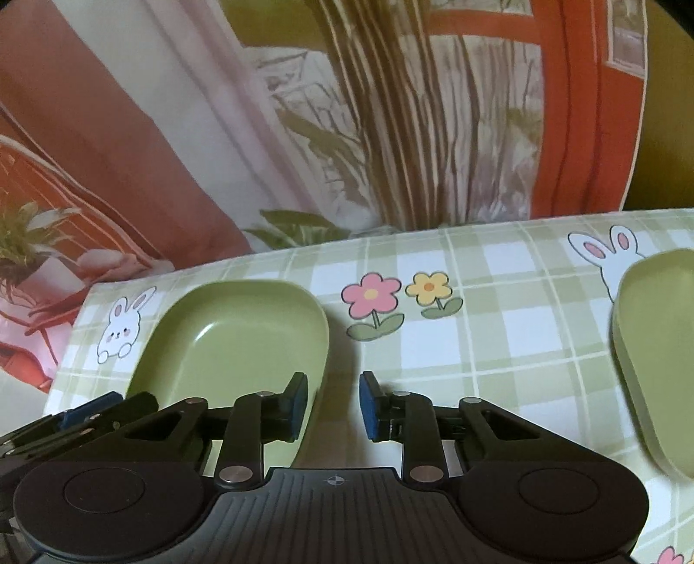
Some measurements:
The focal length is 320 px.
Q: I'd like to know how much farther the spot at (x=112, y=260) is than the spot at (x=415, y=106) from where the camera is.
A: 15.1 centimetres
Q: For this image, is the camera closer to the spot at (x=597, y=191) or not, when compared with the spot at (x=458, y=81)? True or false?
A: false
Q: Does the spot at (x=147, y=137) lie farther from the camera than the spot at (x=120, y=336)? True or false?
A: false
